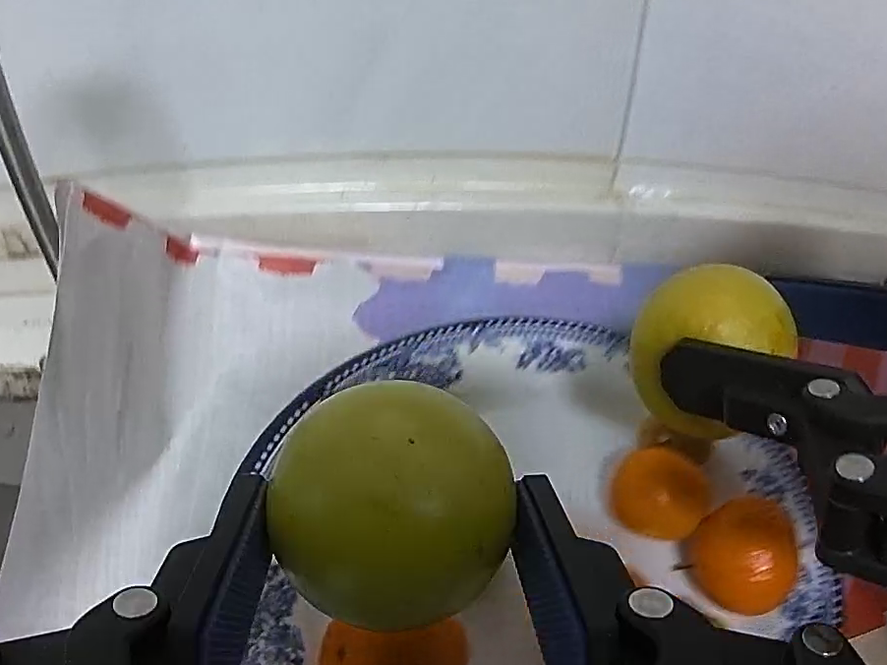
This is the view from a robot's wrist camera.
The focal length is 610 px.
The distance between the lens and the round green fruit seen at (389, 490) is ninety-six millimetres.
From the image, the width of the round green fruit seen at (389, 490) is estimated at forty-five millimetres.
